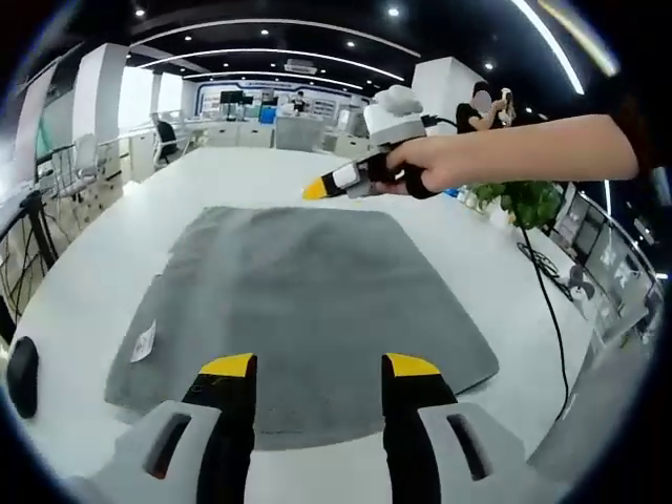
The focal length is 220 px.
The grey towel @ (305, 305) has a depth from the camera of 0.22 meters.
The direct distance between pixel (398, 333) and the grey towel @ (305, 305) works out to 0.10 meters.
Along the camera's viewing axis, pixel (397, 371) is 0.09 meters out.
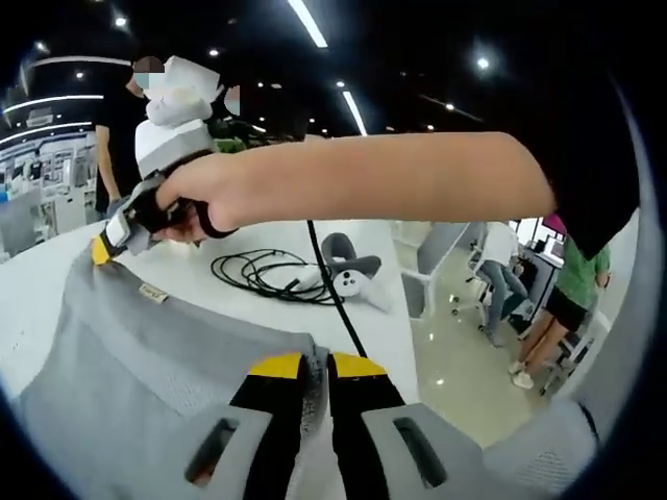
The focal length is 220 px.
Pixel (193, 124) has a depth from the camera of 0.13 meters.
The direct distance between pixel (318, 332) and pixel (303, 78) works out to 4.14 meters.
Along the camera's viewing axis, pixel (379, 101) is 3.41 meters out.
